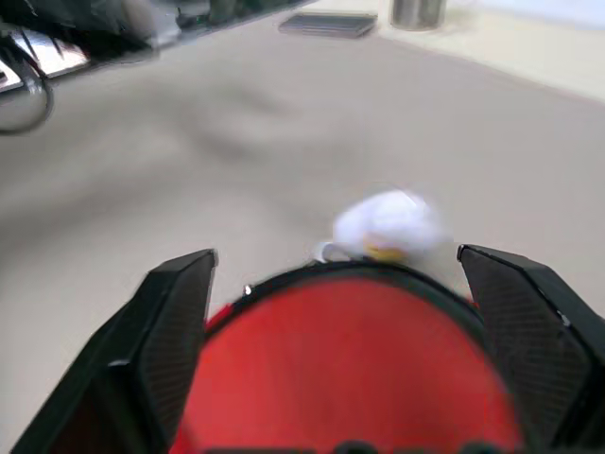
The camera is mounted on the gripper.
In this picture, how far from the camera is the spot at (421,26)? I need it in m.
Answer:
Somewhere near 0.554 m.
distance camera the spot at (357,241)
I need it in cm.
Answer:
About 23.9 cm from the camera.
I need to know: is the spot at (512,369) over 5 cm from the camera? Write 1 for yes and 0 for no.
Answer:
1
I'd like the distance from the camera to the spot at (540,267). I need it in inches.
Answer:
Roughly 3.1 in.
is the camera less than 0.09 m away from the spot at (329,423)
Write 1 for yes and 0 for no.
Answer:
0
